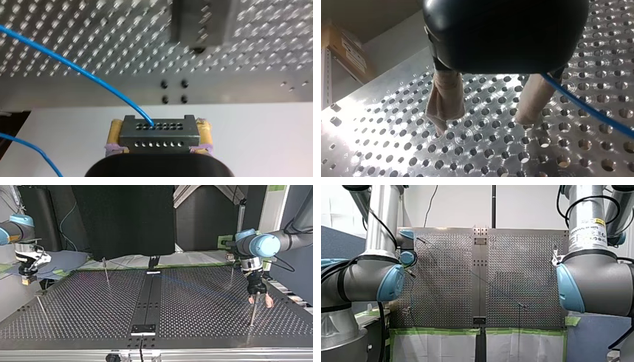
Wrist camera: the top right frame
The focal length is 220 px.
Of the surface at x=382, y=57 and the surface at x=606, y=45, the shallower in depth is the surface at x=606, y=45.
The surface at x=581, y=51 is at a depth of 0.22 m.
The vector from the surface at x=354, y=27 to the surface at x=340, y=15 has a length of 0.14 m.
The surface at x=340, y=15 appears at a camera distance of 1.90 m.
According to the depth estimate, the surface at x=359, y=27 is 2.03 m from the camera.
